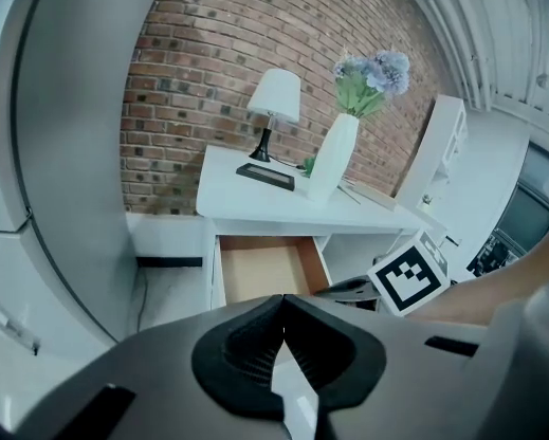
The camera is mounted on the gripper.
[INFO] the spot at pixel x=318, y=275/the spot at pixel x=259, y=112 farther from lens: The spot at pixel x=259, y=112
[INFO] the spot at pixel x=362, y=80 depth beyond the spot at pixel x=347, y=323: 16.2 cm
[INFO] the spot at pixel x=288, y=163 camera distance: 82.2 cm
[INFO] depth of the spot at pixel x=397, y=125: 102.8 cm
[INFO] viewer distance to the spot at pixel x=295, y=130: 79.6 cm
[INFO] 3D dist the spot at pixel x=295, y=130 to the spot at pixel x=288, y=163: 19.0 cm
